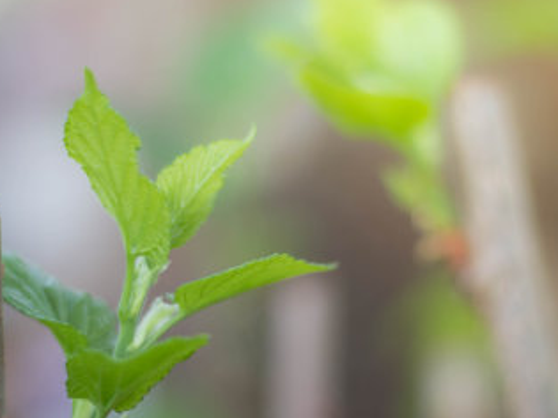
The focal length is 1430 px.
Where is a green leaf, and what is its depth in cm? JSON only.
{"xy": [117, 174], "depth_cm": 18.3}
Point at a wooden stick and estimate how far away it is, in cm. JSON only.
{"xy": [527, 346], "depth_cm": 25.2}
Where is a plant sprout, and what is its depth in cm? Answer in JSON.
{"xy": [135, 323], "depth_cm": 19.4}
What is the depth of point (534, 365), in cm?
25.2
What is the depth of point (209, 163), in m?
0.190
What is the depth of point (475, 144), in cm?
26.1
